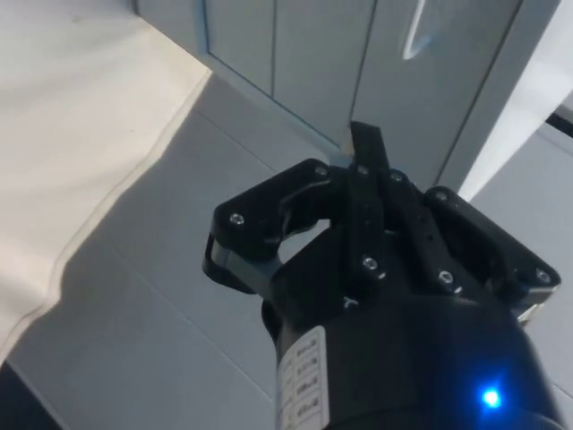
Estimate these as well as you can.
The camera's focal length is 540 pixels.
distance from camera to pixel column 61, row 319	136.7cm
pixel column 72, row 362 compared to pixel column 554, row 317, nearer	pixel column 554, row 317
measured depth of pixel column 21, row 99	48.2cm
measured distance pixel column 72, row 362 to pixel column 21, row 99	100.5cm
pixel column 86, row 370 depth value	131.7cm
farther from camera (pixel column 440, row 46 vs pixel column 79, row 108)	pixel column 79, row 108
